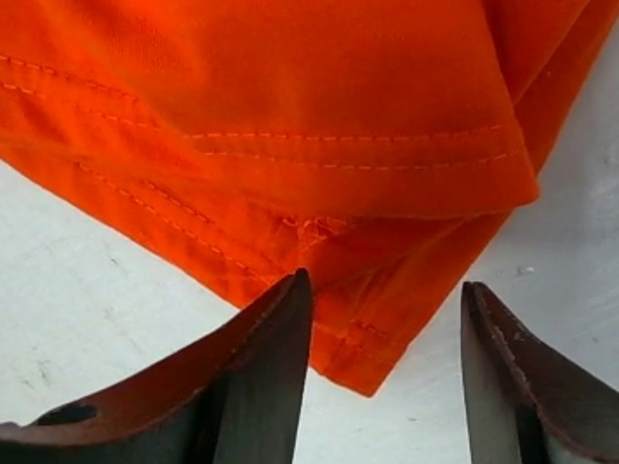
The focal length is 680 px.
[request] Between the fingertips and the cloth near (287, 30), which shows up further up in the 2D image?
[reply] In the 2D image, the cloth near (287, 30) appears further up.
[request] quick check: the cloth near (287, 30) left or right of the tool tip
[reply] Confirmed: left.
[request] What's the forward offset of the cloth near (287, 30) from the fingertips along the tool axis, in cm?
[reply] 2.2 cm more.
